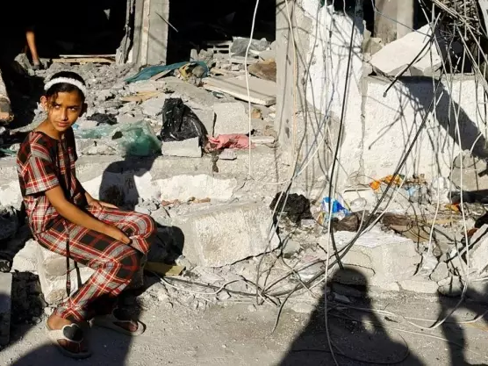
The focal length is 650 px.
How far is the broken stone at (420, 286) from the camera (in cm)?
487.5
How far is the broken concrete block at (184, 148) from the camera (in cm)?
620.7
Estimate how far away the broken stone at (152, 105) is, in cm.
777.0
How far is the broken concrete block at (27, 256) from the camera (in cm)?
456.6
